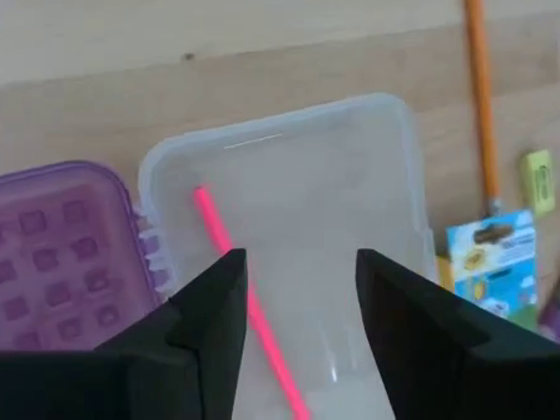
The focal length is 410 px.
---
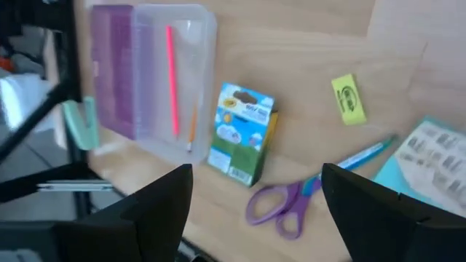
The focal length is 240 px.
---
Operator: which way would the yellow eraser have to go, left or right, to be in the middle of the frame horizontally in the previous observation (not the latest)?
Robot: Left.
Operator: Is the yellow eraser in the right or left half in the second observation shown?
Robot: Right.
